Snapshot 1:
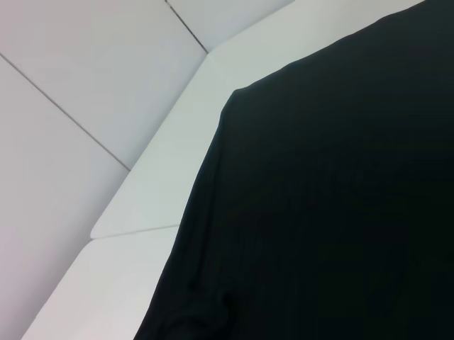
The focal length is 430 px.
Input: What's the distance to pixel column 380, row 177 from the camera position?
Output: 39.4 cm
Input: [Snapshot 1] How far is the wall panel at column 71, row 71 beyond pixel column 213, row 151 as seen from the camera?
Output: 18.0 cm
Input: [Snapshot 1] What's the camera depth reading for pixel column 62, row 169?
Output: 80.8 cm
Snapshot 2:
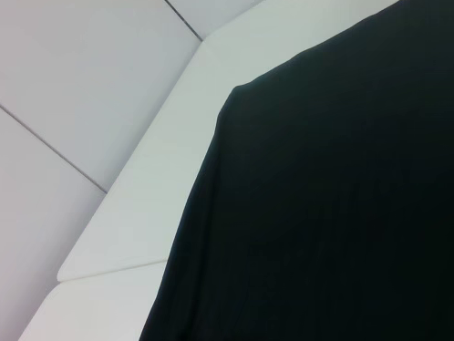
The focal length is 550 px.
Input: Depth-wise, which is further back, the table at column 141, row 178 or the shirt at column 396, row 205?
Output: the table
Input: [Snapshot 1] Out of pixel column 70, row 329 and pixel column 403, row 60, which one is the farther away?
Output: pixel column 70, row 329
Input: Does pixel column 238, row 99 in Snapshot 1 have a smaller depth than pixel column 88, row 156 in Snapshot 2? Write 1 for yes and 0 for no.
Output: 1
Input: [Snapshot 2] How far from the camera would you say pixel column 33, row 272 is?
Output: 83.0 cm
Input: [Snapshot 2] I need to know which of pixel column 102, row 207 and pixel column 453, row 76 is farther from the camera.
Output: pixel column 102, row 207
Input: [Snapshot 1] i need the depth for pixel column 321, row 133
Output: 50.2 cm
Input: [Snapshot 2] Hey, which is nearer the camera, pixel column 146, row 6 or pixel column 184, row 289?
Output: pixel column 184, row 289
